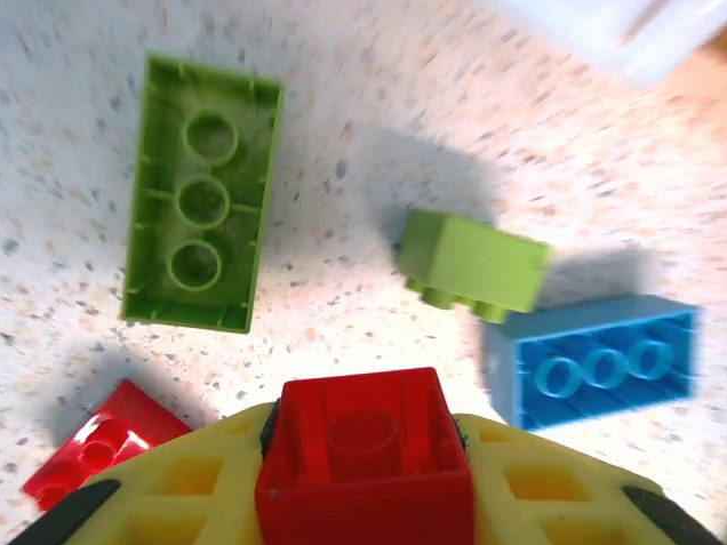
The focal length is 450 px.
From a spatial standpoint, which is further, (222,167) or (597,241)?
(597,241)

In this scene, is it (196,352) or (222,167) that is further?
(196,352)

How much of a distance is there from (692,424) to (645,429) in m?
0.02

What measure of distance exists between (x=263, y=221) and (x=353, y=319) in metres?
0.05

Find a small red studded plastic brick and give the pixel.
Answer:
(364, 480)

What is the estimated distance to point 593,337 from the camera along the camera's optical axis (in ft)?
0.47

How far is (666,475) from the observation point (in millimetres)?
180

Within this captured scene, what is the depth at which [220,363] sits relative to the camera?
0.14 m

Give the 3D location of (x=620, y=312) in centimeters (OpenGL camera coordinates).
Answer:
(8.3, -1.3, -14.3)

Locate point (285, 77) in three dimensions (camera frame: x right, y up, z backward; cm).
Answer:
(-2.2, 5.6, -12.7)

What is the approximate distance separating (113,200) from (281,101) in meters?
0.06

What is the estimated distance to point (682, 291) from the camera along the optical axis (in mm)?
165

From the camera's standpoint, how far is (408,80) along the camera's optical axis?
0.436 feet

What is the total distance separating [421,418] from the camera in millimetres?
78

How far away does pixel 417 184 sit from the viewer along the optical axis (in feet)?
0.46

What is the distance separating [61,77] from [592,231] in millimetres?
168

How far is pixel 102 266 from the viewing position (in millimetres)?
127

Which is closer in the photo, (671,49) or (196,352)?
(671,49)
